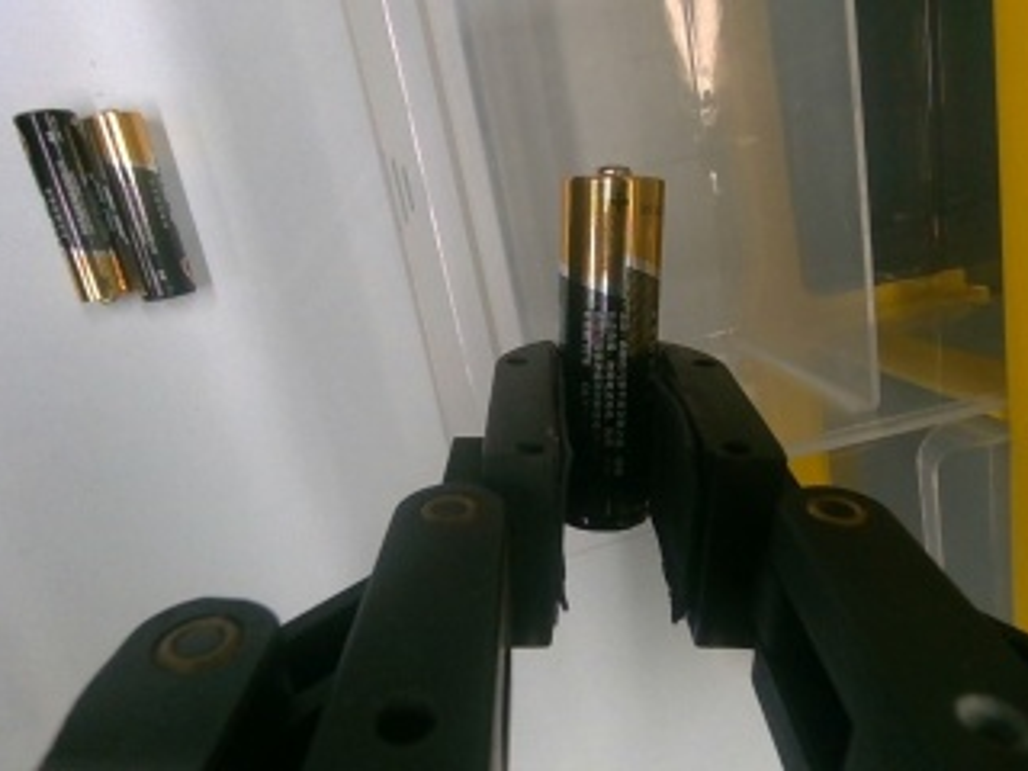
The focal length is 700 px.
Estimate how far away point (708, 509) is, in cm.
7.6
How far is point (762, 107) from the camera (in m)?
0.194
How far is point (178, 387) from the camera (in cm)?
20.8
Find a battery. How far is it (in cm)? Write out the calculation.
Position in the image: (608, 345)
Endpoints: (563, 348), (653, 348)
Apparent size = 653 - 563 = 90 px
Actual size ~ 1.3 cm
Depth = focal length * actual size / apparent size = 700 * 1.3 / 90 = 10.1 cm
